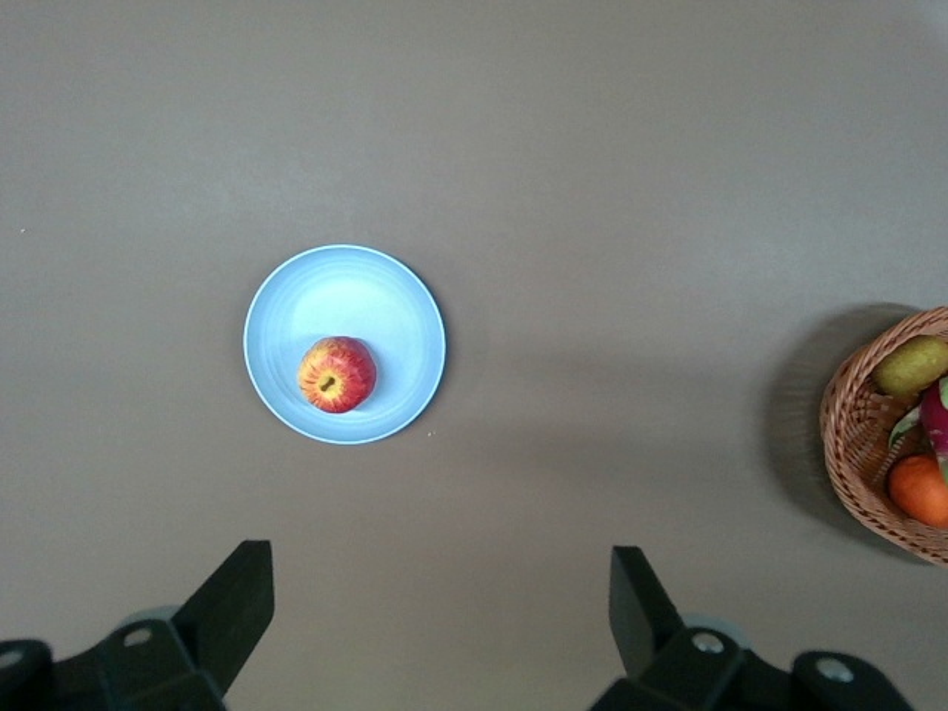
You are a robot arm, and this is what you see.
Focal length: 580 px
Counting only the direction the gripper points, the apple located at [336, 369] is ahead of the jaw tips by 36.9 centimeters.
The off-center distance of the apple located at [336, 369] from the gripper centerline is 12.1 centimeters left.
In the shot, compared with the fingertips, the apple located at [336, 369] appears higher.
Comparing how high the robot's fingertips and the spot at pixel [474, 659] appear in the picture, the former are higher.
